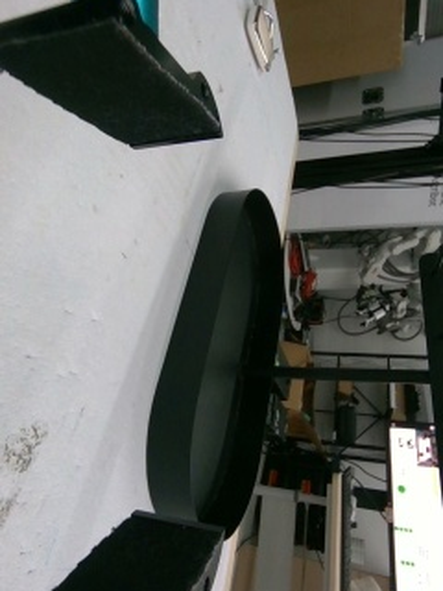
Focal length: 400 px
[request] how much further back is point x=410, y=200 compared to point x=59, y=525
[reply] 2.14 m
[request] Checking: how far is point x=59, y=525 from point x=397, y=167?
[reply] 1.40 m
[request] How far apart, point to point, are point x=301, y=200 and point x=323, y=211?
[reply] 0.16 m
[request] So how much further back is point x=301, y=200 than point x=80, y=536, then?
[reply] 2.32 m
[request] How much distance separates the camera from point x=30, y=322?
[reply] 0.16 m
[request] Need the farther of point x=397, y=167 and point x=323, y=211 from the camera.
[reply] point x=323, y=211
